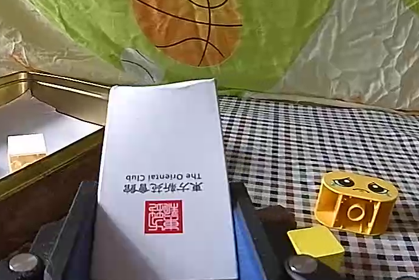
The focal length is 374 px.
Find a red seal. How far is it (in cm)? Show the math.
Location: (164, 218)
Endpoints: (145, 216), (182, 216)
Span in pixels = 182 - 145 = 37 px
Real span ≈ 1.1 cm
Depth = focal length * real span / span in pixels = 374 * 1.1 / 37 = 11.1 cm
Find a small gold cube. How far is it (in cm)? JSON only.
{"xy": [27, 149], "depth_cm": 27.4}
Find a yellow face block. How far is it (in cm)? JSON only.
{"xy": [356, 202], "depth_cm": 23.3}
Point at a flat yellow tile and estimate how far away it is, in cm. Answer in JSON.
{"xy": [313, 242], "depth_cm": 19.3}
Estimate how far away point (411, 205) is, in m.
0.259
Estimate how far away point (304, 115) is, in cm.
47.7
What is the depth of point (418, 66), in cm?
45.0
